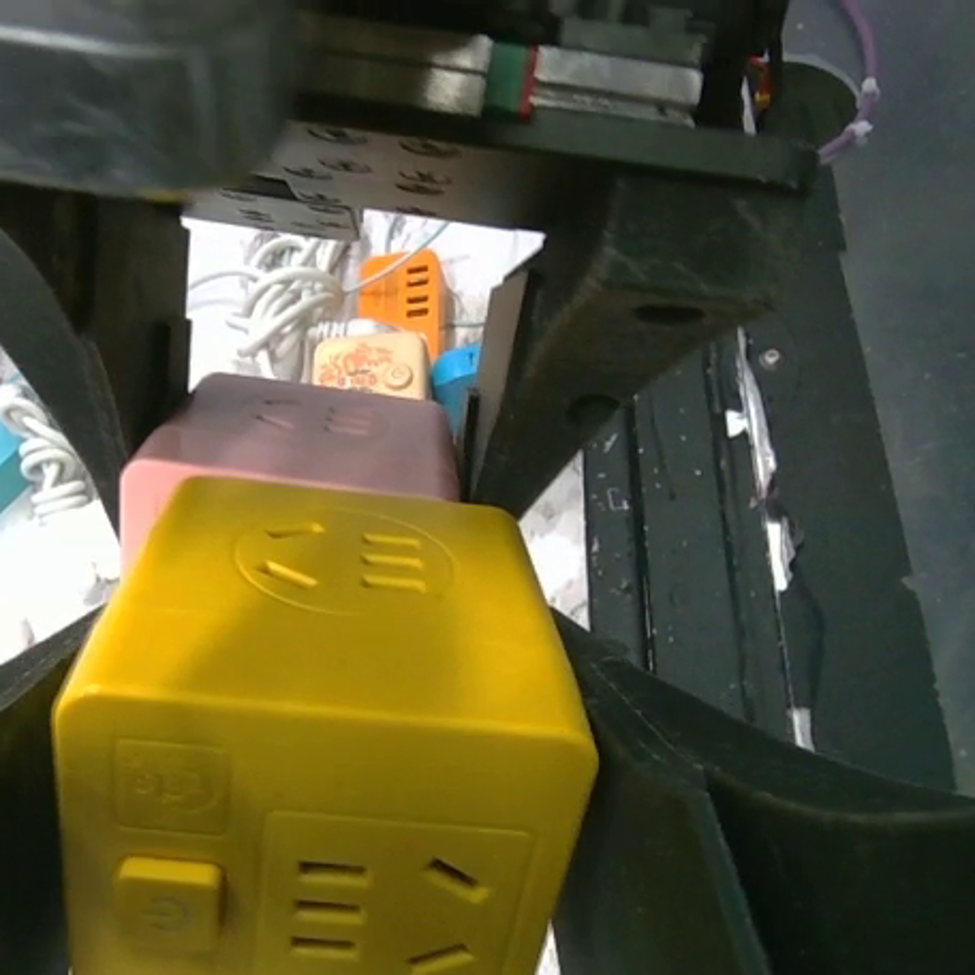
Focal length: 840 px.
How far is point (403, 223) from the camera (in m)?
0.56
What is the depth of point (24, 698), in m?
0.10
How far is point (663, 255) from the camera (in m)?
0.09
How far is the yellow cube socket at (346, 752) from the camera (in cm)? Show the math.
Physical size ≈ 5.9 cm
Edges: (56, 752), (595, 752)
Size in pixels = 595 - 56 = 539 px
Distance = focal length · physical size / size in pixels = 840 · 5.9 / 539 = 9.2 cm
